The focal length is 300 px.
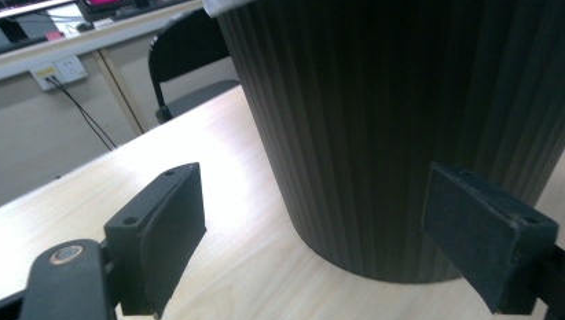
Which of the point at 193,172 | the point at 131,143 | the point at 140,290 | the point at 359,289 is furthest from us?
the point at 131,143

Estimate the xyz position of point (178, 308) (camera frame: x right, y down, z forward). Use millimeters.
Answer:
(-77, 110, 220)

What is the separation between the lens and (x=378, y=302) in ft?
0.635

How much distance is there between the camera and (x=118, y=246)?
0.203 feet

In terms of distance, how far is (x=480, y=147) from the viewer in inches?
4.90

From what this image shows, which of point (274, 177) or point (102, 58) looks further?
point (102, 58)

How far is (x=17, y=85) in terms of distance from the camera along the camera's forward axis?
1.132 meters

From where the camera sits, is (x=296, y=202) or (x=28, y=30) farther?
(x=28, y=30)

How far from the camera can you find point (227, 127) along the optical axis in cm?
44.8

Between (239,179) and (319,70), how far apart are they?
0.230m

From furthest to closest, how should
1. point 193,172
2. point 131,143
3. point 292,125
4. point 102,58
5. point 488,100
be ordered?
point 102,58 → point 131,143 → point 292,125 → point 488,100 → point 193,172

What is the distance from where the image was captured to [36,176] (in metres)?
1.262

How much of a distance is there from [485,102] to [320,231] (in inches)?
4.92

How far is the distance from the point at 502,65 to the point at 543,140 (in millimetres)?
55

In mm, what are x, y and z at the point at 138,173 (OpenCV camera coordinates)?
(-188, 18, 388)

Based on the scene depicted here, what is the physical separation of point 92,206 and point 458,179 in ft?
1.262

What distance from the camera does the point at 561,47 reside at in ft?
0.332

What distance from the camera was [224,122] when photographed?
0.462 meters

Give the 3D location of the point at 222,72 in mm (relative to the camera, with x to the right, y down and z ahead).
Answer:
(-348, -507, 1721)

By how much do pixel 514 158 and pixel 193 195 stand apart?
138 mm

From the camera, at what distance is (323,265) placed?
0.224m

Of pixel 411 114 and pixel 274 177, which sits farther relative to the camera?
pixel 274 177

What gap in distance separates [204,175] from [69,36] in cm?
131.5
